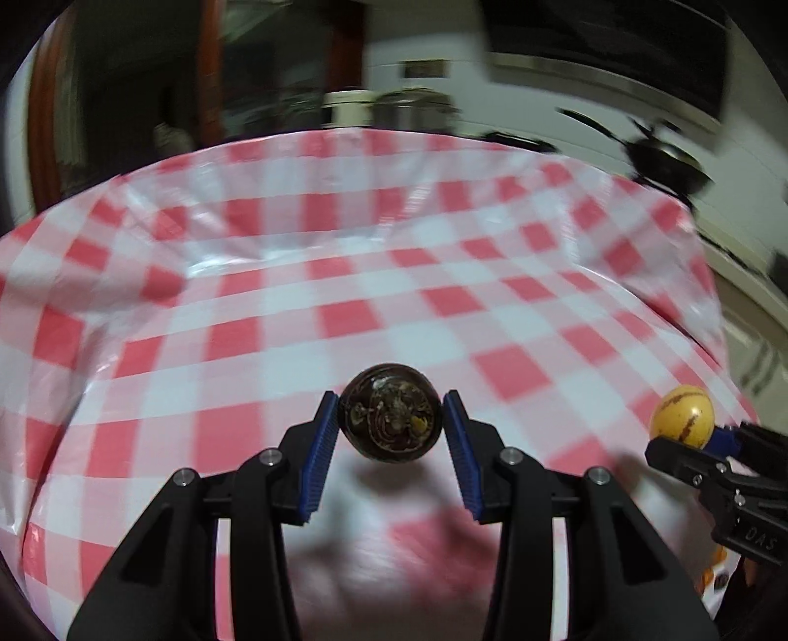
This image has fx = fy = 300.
Operator: Width of the dark round fruit please. Measure in cm. No need to be exact. Format: JSON
Robot: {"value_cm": 4}
Operator: How far does the red-and-white checked plastic cloth @ (517, 370) sit from the tabletop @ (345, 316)? Measure in cm. No need to be exact. Format: JSON
Robot: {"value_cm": 17}
Operator: quick check: the red-and-white checked plastic cloth or the tabletop closer to cam? Format: JSON
Robot: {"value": "red-and-white checked plastic cloth"}
